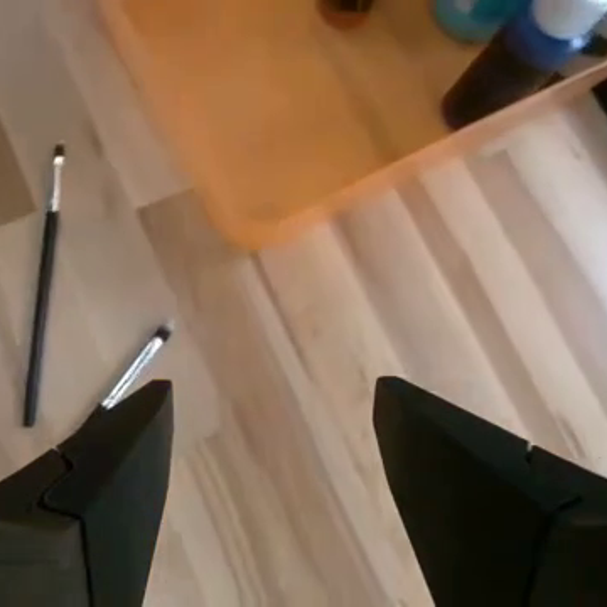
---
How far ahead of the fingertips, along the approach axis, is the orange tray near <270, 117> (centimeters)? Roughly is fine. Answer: approx. 22 cm
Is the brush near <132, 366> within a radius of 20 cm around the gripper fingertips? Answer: yes
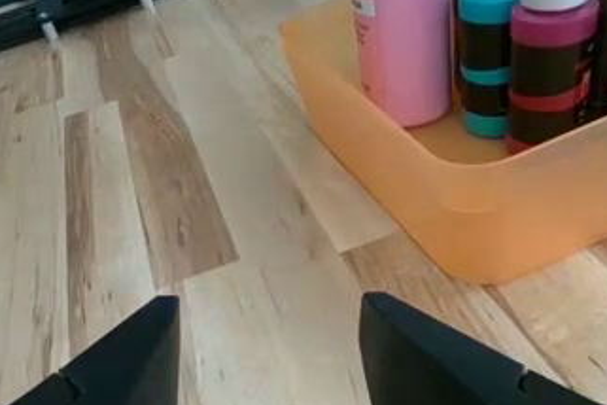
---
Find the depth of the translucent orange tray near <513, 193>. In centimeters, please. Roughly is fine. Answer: approx. 21 cm
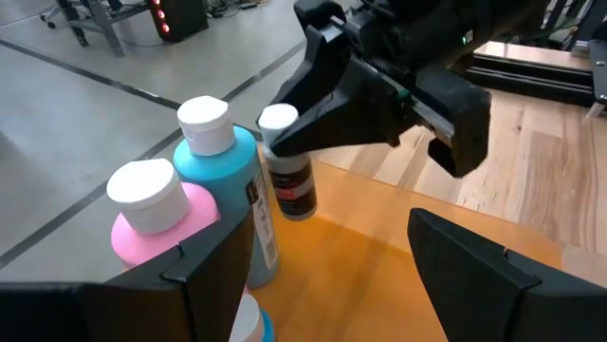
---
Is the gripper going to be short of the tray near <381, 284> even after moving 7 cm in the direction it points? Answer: yes
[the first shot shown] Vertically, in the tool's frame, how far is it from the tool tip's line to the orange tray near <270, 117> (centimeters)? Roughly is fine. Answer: up 5 cm
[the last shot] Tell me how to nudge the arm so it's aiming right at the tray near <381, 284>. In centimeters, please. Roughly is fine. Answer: right 5 cm, down 12 cm
